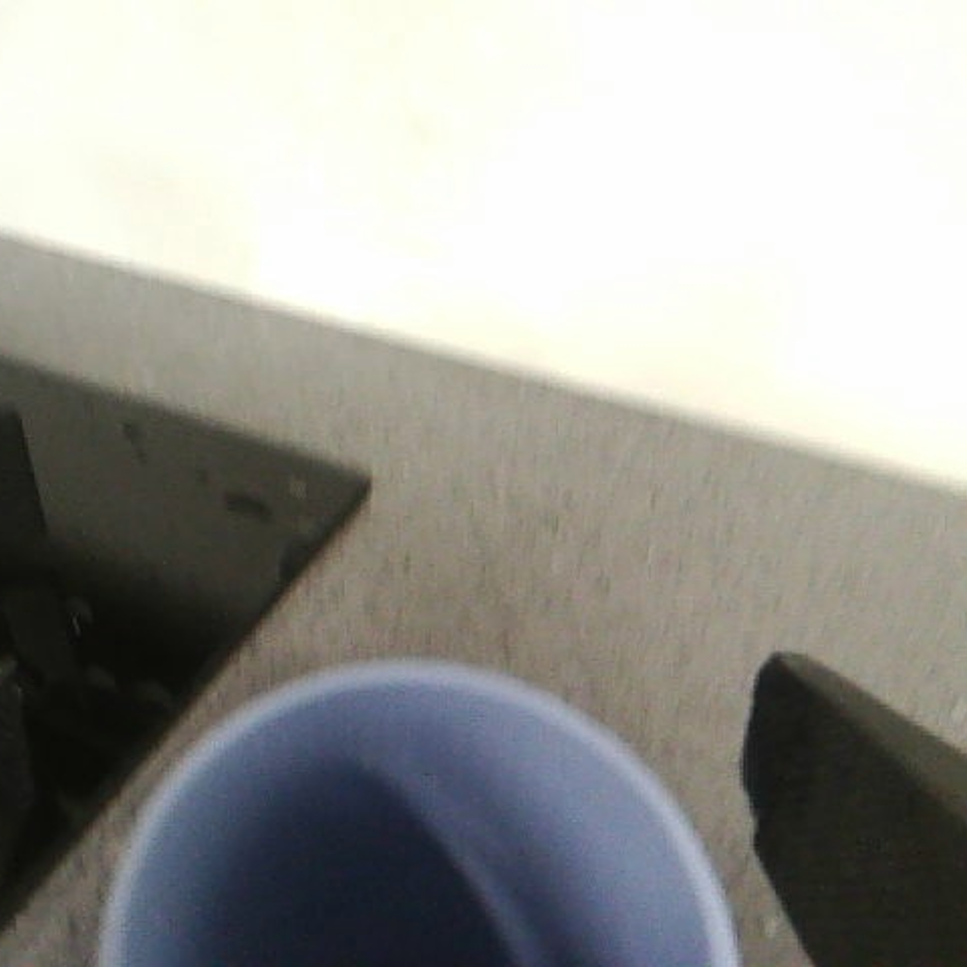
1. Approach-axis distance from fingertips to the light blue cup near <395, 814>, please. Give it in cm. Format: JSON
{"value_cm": 4.4}
